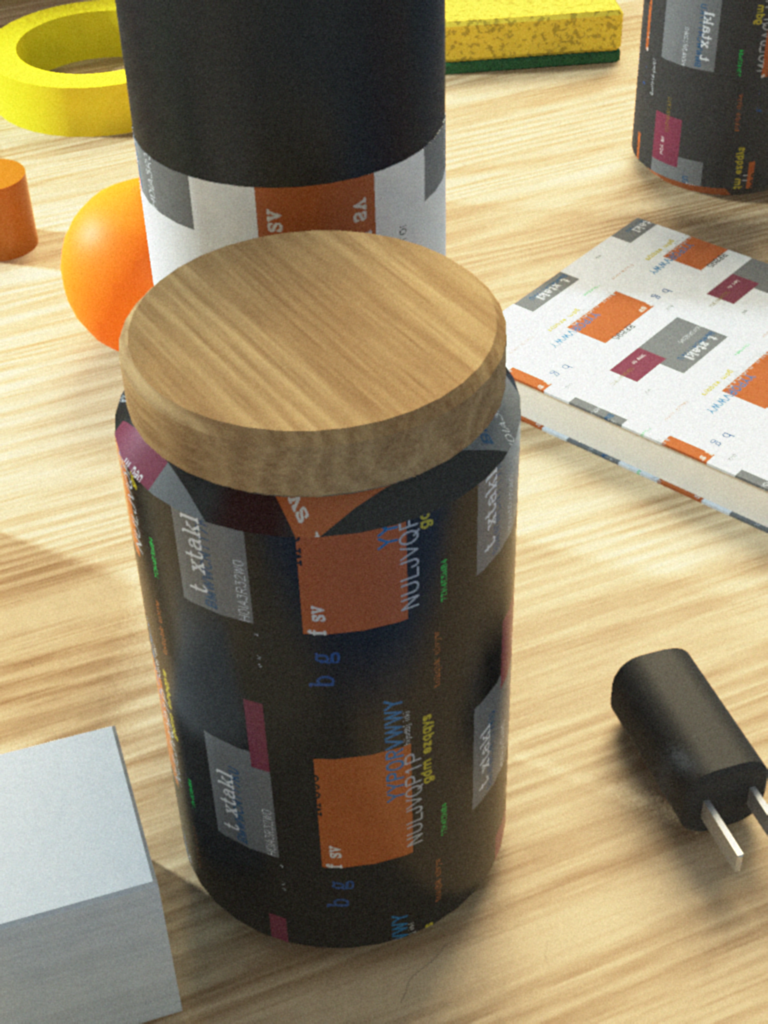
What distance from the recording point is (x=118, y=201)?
1.734 feet

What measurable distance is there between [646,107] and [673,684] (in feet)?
1.075

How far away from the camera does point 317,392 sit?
278mm

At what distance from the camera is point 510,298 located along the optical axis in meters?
0.588

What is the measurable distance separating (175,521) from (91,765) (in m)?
0.086

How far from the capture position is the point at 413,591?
11.50 inches

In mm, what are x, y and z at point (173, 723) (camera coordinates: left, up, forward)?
(46, -47, 338)

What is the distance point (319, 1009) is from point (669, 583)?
0.175 m

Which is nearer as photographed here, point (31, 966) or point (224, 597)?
point (224, 597)

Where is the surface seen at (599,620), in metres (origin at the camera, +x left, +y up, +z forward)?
(-0.063, -0.032, 0.449)

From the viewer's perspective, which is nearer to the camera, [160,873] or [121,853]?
[121,853]

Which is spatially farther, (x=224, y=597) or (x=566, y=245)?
(x=566, y=245)

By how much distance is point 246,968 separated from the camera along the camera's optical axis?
14.22 inches

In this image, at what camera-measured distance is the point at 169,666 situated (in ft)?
1.059

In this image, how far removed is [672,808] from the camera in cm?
38.8

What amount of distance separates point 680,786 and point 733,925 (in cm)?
3.5

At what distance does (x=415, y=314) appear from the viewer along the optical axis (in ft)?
0.976
